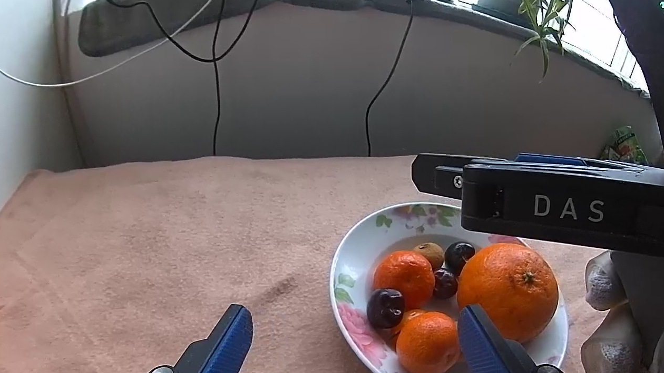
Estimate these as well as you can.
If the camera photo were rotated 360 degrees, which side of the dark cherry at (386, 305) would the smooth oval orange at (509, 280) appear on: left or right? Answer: right
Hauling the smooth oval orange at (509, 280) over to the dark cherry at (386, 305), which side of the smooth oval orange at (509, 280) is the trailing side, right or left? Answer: right
